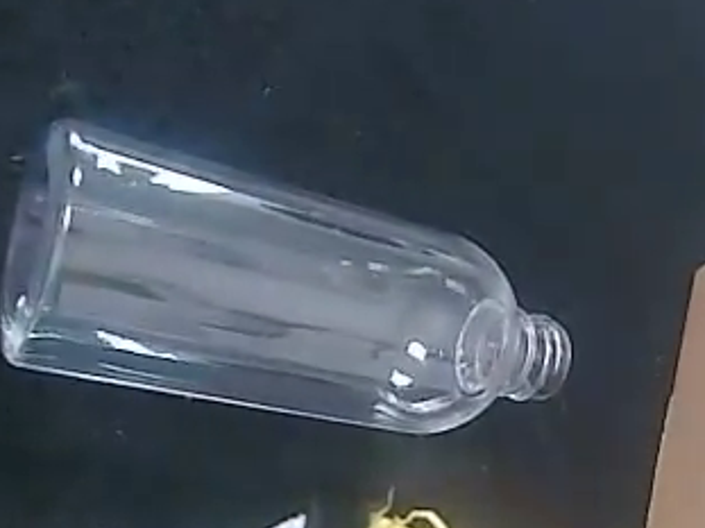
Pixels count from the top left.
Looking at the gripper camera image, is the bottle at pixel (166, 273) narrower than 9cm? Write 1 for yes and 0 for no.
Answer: 1
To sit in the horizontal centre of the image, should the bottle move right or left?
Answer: Right.
